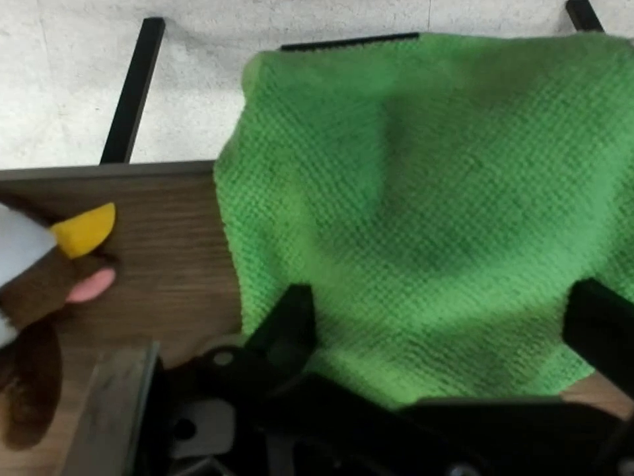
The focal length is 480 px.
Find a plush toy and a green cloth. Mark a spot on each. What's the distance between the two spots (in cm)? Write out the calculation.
Plush toy: at (17, 266), depth ~ 12.9 cm
Green cloth: at (457, 172), depth ~ 12.5 cm
Gap across the image ~ 11.9 cm
Depth gap = 12.9 - 12.5 = 0.4 cm
Straight-line distance = sqrt(gap across the image**2 + depth gap**2) = sqrt(11.9**2 + 0.4**2) = 11.9 cm
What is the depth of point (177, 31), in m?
0.832
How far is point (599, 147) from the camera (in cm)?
12.3
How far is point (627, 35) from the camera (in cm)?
75.0
